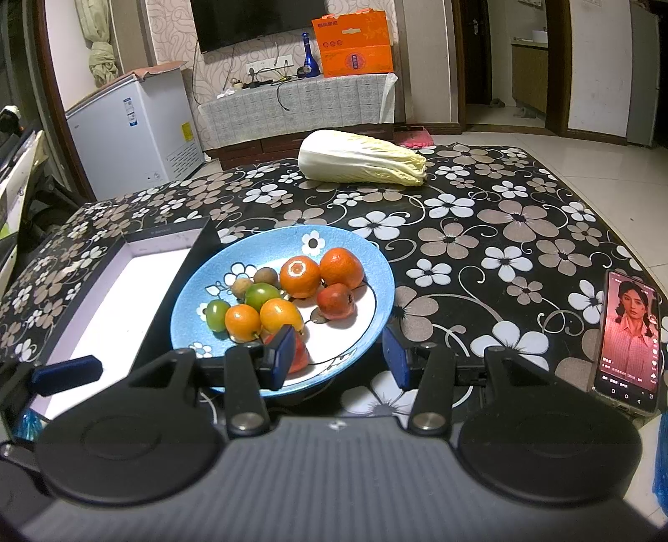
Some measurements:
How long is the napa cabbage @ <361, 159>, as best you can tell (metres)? Maybe 0.20 metres.
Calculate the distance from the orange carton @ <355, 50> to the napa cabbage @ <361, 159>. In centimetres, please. Estimated: 143 centimetres.
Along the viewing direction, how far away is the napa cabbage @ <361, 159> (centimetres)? That's 45 centimetres.
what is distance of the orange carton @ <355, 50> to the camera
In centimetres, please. The orange carton @ <355, 50> sits about 146 centimetres away.
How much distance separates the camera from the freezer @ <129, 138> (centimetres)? I'd estimate 159 centimetres.
